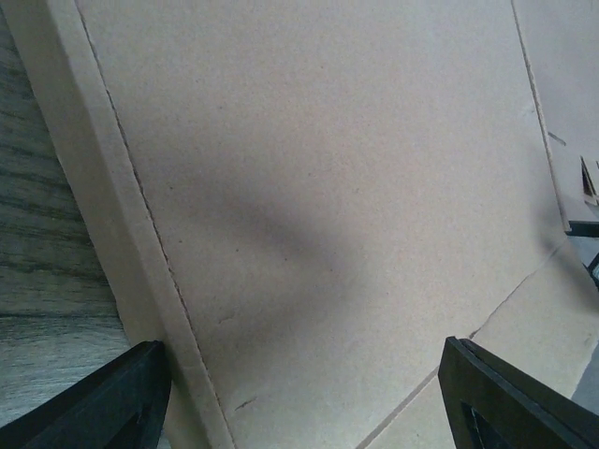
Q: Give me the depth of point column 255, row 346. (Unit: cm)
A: 10.5 cm
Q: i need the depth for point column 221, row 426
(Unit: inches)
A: 3.8 in
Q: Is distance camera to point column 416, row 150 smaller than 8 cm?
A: no
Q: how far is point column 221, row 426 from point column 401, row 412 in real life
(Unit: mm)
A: 78 mm
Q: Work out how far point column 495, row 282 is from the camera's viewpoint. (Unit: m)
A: 0.200 m
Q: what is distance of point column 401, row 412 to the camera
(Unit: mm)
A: 143 mm
